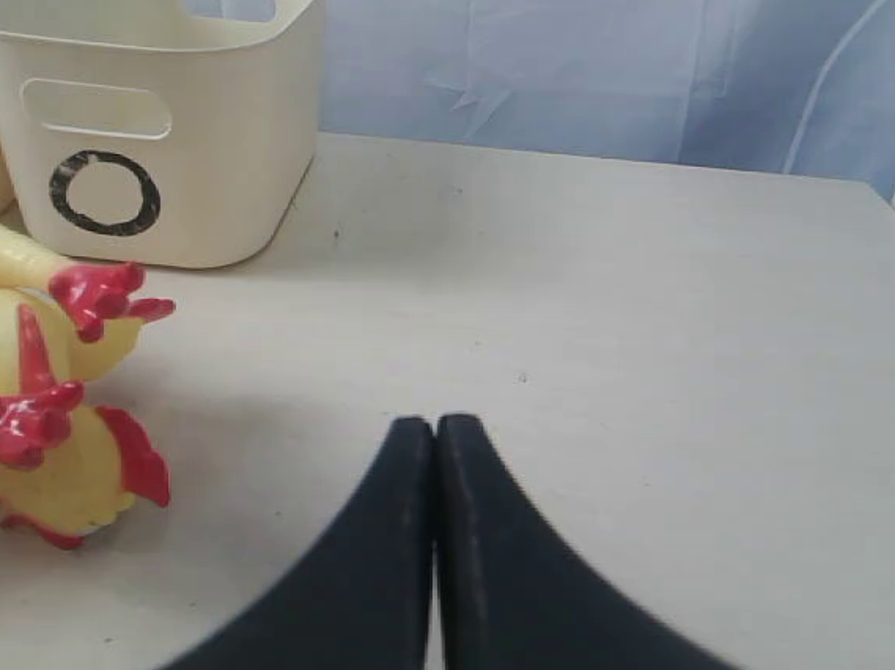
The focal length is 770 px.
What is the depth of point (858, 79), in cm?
74.5
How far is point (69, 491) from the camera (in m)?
0.297
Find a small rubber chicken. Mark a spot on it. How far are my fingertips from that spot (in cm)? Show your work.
Where the fingertips would meet: at (431, 470), depth ≈ 12.0 cm
Small rubber chicken: at (62, 463), depth ≈ 29.4 cm
Ahead = object depth - fingertip depth = 29.4 - 12.0 = 17.4 cm
Right of the fingertips ≈ -14.0 cm
Down from the fingertips ≈ 4.3 cm
Distance = √(ahead² + right² + down²) = √(17.4² + (-14.0)² + 4.3²) = 22.7 cm
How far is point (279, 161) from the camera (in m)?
0.502
